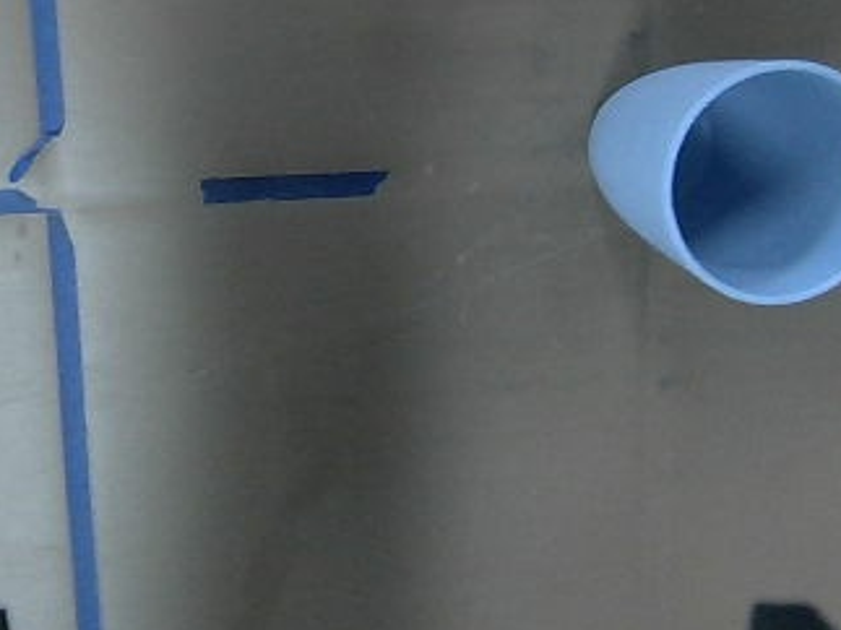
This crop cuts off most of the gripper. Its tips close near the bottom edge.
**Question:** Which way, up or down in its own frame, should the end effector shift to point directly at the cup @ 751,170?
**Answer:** Up

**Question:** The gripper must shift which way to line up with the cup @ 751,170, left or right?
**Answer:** Right

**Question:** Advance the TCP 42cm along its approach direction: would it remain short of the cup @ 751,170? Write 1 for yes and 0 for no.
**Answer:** 0

